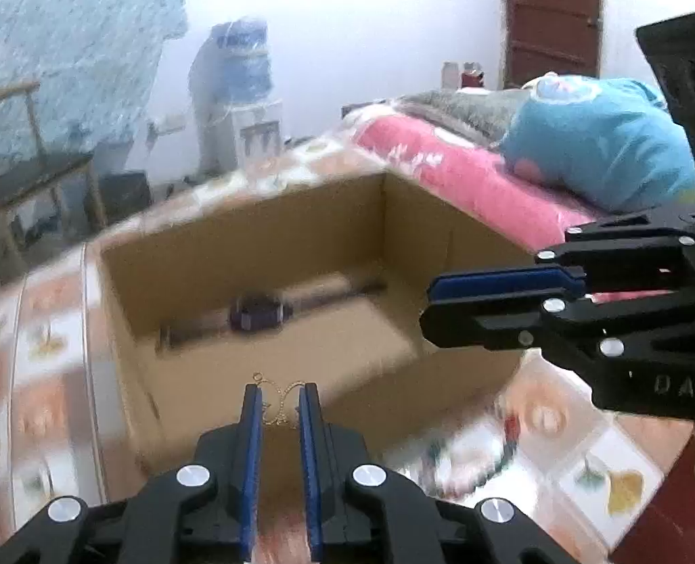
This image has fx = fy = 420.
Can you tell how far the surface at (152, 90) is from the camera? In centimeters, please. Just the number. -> 165.1
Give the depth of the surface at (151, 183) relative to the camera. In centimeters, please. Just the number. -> 187.2
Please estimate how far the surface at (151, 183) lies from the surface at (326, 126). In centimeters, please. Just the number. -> 105.7
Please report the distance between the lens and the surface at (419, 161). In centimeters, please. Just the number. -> 72.3
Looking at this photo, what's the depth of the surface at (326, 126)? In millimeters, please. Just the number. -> 2324
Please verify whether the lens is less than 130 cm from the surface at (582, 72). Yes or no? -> no
